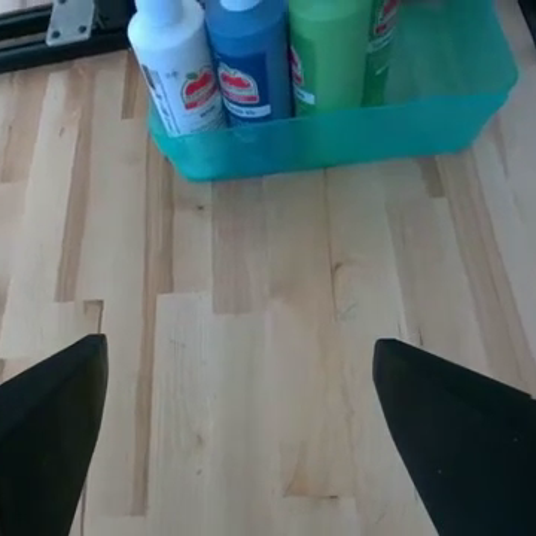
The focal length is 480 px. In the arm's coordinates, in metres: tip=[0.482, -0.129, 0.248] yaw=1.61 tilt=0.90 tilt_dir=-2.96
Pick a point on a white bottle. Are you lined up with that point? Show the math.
White bottle: at (170, 67)
Going straight down, the gripper lands at: (279, 485)
Offset right in the image ≈ -0.044 m
Offset up in the image ≈ 0.227 m
Image right, in the arm's axes = (cos(yaw), sin(yaw)) = (cos(1.61), sin(1.61)) = (-0.039, 0.999)
Image up, in the arm's axes = (-sin(yaw), cos(yaw)) = (-0.999, -0.039)
Move = offset right × image right + offset up × image up = -0.044 × (-0.039, 0.999) + 0.227 × (-0.999, -0.039) = (-0.225, -0.053) m
Goal = tip + move = (0.482, -0.129) + (-0.225, -0.053) = (0.257, -0.182) m
Length of the move = √((-0.225)² + (-0.053)²) = 0.231 m
Lined up (within 0.02 m)? 0.231 ≥ 0.02, so no
